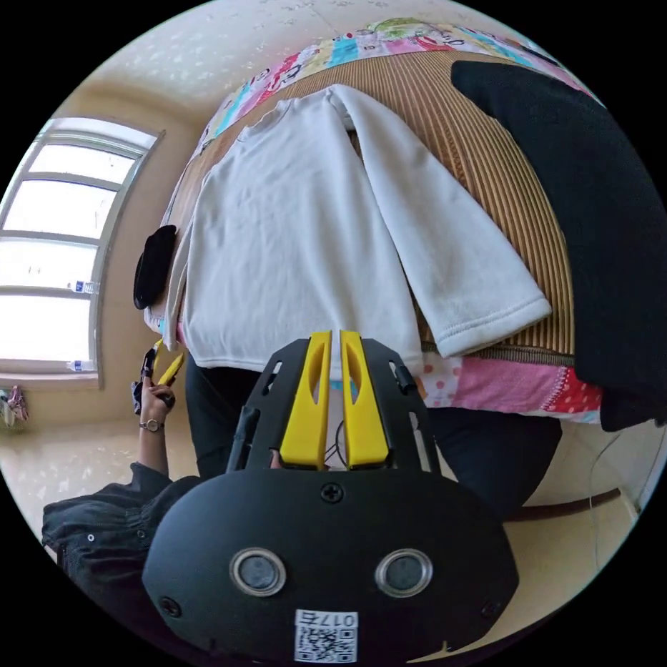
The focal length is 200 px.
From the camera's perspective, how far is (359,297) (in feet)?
0.663

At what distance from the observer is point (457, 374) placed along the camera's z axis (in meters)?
0.159

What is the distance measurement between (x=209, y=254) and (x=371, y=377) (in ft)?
1.373

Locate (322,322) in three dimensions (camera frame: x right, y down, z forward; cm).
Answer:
(-1.2, -1.2, 21.7)

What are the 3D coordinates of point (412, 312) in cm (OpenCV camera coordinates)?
(7.4, -2.0, 17.9)

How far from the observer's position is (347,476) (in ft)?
0.154

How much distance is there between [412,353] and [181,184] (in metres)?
1.203

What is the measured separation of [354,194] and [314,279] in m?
0.116

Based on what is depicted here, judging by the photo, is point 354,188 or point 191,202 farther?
point 191,202

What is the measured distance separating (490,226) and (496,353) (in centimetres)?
11.9

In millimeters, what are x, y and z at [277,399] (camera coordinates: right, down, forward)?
(-23, 27, 76)

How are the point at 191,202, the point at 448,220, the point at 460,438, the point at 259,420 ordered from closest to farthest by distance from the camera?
the point at 259,420 < the point at 448,220 < the point at 460,438 < the point at 191,202

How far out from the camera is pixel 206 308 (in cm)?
33.0

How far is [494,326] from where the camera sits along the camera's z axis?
135 mm

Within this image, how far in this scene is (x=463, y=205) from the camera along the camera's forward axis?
0.152 meters

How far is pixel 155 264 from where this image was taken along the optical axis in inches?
19.63

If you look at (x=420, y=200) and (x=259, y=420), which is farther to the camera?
(x=420, y=200)

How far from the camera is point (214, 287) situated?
0.325 m

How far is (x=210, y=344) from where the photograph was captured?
322mm

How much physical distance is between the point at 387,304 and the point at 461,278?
7.4 cm

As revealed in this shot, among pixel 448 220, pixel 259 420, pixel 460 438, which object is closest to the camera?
pixel 259 420

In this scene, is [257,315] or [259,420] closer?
[259,420]

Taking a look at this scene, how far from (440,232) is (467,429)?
25.8 cm
